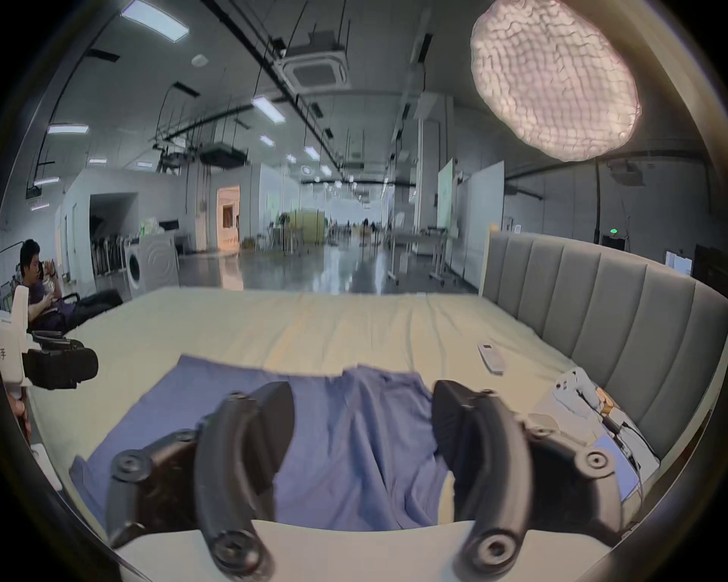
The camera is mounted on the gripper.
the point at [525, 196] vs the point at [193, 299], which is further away the point at [525, 196]
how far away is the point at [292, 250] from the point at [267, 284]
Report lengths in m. 2.61 metres or so.
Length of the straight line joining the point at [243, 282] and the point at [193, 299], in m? Around 2.50 metres.
